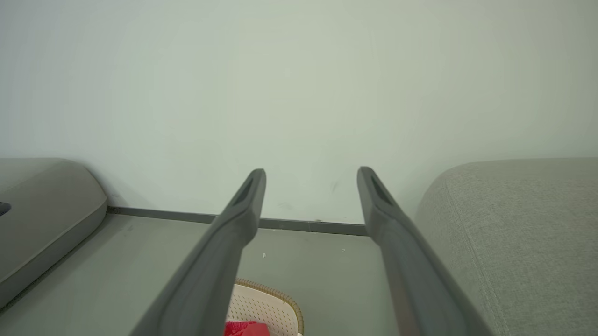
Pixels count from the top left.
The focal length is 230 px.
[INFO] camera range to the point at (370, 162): 0.410m
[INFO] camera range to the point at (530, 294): 0.218m
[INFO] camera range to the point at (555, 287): 0.210m
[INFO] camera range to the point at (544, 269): 0.229m
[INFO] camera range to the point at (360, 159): 0.409m
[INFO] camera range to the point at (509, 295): 0.229m
